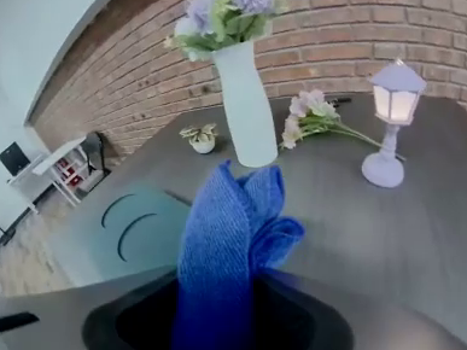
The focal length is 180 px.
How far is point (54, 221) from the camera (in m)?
2.06
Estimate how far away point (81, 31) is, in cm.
76.2
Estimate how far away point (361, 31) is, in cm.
39.0
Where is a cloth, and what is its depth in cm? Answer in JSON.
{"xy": [223, 266], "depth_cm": 8.3}
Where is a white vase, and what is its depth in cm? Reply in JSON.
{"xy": [244, 116], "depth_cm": 33.0}
